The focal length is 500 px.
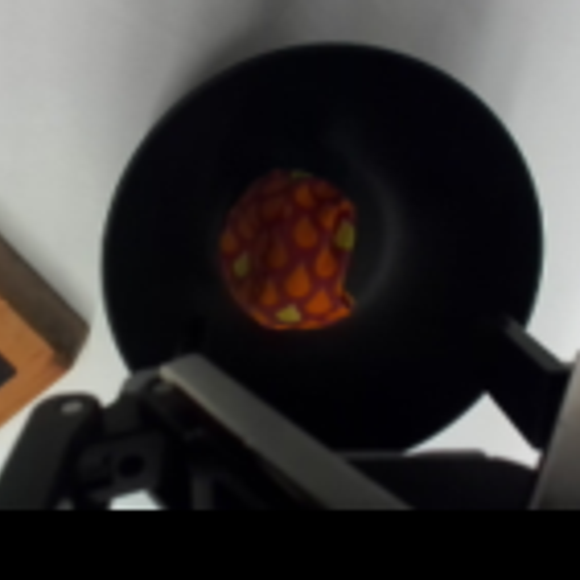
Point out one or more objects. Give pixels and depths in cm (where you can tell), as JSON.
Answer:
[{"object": "black bowl", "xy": [462, 162], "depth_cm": 21.3}, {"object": "red ball", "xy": [290, 252]}]

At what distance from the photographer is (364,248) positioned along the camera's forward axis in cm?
25.8

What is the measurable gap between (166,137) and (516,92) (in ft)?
0.58

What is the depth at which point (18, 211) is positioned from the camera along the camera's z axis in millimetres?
227

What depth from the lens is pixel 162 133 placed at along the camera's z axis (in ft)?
0.57

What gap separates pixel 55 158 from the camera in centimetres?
22.2

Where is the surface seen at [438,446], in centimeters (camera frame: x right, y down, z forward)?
(8.6, 9.1, 30.7)

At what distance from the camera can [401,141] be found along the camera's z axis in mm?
226

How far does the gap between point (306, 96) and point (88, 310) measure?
14.9 cm

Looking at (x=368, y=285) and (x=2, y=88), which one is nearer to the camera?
(x=2, y=88)

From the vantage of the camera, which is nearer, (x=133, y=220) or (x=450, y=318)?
(x=133, y=220)

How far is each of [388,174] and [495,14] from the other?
89 millimetres

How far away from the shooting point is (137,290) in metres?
0.21

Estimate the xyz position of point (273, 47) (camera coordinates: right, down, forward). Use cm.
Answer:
(-0.8, -11.3, 22.4)

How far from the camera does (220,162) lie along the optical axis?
0.23 m

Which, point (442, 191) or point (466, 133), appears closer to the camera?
point (466, 133)

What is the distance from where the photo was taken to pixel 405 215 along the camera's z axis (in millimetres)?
251

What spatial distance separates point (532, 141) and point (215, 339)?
0.19 meters
